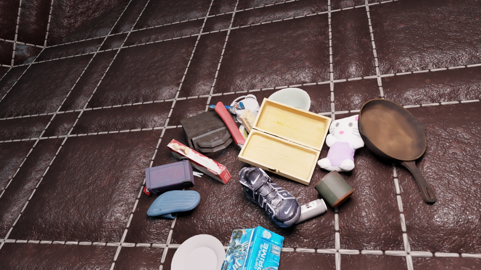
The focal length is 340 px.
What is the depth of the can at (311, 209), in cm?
102.8
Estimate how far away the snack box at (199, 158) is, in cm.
125.7
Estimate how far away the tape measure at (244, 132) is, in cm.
130.3
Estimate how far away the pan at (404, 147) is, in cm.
104.6
